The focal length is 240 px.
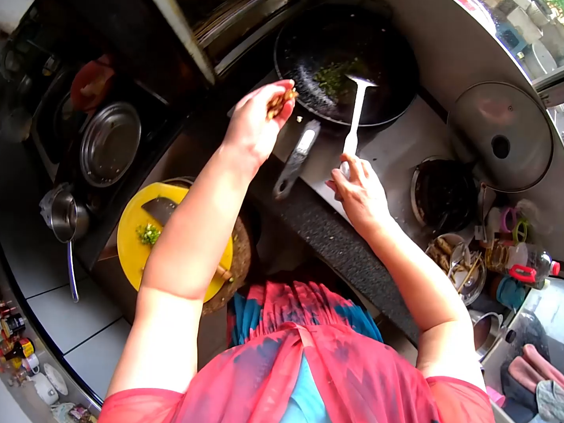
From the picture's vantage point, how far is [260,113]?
273 mm

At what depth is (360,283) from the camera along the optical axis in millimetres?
587

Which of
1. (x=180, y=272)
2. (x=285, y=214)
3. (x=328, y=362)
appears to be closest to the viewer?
(x=328, y=362)

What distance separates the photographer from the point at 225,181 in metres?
0.276

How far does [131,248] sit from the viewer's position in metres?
0.604

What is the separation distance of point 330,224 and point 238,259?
0.251m

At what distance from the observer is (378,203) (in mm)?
369

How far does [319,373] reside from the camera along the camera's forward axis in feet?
0.717

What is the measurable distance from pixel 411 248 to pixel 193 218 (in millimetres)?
314

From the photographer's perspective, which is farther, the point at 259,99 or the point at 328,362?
the point at 259,99

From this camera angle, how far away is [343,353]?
24.1cm

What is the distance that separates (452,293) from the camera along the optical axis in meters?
0.292

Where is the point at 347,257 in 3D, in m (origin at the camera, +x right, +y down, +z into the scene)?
(0.165, 0.113, 0.588)

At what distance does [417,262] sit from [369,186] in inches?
5.55

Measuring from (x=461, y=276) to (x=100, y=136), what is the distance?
3.526ft

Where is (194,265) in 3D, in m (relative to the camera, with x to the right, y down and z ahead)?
(-0.106, 0.064, 0.277)

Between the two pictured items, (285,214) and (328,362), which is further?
(285,214)

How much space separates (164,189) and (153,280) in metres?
0.405

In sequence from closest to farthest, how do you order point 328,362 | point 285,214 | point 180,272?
point 328,362 < point 180,272 < point 285,214

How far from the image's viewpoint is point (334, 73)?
518mm

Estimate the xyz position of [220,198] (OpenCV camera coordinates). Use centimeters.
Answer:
(-7.2, -1.6, 27.8)

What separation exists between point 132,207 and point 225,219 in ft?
1.534
